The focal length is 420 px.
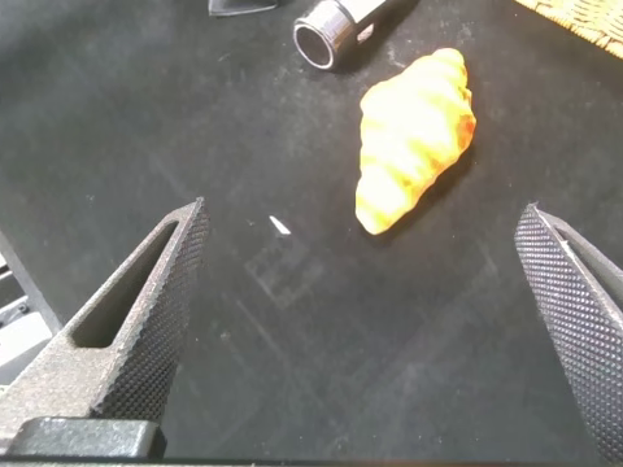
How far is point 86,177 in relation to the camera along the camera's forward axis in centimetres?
40.7

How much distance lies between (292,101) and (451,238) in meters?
0.181

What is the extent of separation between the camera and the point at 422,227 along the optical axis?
12.13 inches

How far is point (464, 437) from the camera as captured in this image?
261 mm

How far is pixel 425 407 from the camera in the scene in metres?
0.273

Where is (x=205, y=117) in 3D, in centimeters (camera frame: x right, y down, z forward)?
(-9.6, -10.6, 39.1)

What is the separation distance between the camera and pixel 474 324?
27.9 centimetres

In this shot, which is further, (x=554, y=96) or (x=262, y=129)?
(x=262, y=129)

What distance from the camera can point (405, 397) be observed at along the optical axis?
0.911ft

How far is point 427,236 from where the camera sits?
30.5 cm

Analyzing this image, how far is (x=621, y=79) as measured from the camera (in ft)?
0.980

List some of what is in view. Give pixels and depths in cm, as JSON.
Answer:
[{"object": "croissant", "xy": [414, 136], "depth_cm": 28.6}]

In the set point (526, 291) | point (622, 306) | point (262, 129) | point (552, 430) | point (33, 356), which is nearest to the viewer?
point (622, 306)

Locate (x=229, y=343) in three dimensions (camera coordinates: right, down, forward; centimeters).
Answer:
(-6.2, 8.4, 32.3)

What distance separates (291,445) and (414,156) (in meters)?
0.217

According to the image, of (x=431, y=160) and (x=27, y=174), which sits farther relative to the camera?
(x=27, y=174)

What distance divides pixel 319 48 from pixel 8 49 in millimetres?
371

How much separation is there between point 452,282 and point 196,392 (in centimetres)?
20.6
